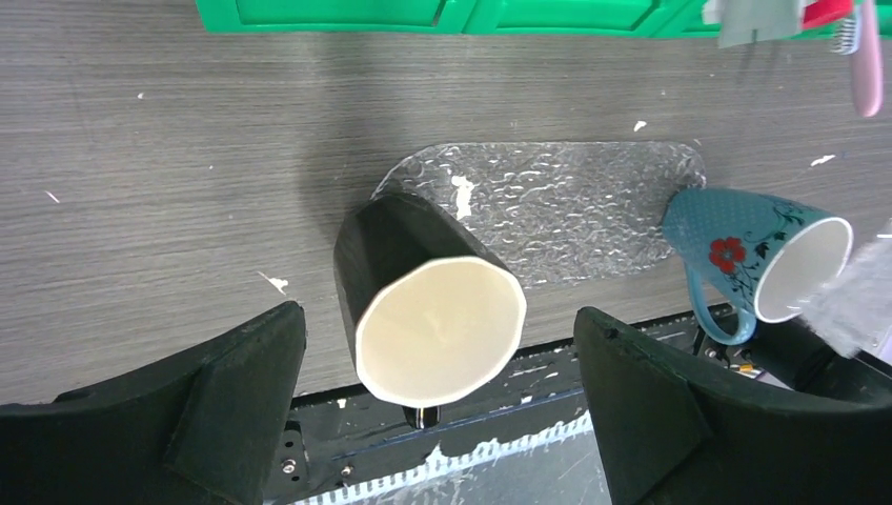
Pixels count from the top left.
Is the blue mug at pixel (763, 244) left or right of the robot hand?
Right, I think.
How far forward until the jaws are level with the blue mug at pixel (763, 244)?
11.1 centimeters more.
